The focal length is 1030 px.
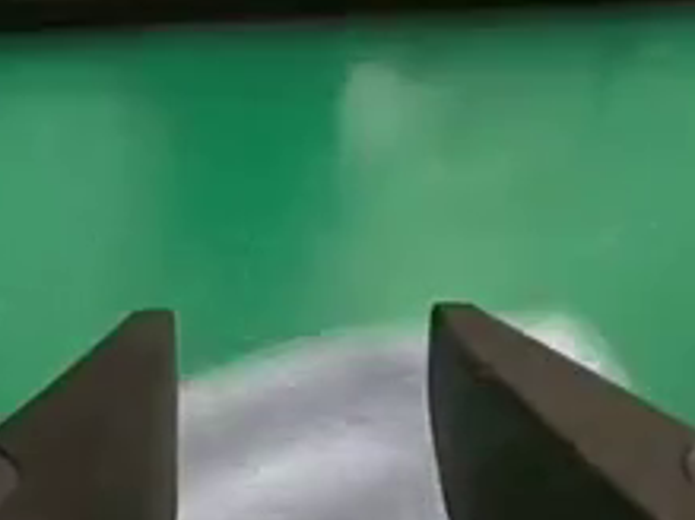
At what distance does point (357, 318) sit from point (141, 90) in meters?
0.086

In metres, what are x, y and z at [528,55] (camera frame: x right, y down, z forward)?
(0.046, -0.053, 0.273)

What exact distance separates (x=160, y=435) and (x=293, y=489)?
0.093 metres

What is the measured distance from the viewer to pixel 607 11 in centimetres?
28.7

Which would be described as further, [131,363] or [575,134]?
[575,134]

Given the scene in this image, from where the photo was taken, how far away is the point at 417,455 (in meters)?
0.193

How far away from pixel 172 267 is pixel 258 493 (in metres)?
0.059

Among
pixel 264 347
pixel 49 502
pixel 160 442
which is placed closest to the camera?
pixel 49 502

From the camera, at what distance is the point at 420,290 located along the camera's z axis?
8.79 inches

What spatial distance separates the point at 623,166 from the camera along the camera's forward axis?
0.822ft

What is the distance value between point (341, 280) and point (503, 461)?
0.452 feet

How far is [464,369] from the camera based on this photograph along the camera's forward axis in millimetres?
94

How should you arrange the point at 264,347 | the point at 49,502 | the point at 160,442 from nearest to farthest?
the point at 49,502
the point at 160,442
the point at 264,347

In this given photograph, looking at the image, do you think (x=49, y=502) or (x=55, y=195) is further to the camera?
(x=55, y=195)

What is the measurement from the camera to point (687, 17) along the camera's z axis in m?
0.286

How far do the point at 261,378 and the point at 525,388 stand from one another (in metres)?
0.117

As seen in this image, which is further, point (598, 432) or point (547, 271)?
point (547, 271)

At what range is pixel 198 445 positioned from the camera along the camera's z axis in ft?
0.615

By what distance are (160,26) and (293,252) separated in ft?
0.277

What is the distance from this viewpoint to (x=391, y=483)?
189 millimetres

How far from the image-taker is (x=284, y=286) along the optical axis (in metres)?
0.221

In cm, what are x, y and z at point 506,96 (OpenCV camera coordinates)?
(3.8, -4.1, 26.3)

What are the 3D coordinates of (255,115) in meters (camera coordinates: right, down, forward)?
(-0.023, -0.036, 0.253)
